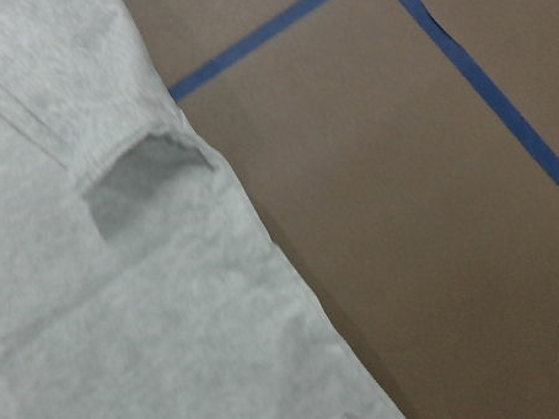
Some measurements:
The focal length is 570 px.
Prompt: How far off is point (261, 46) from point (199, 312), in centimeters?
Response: 14.8 centimeters

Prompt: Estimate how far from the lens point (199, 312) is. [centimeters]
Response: 28.3 centimeters

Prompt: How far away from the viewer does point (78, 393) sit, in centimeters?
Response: 28.1 centimeters

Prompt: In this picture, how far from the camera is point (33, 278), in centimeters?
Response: 29.7 centimeters

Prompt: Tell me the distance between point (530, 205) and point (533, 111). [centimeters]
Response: 5.0 centimeters

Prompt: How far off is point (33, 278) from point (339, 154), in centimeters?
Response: 17.1 centimeters

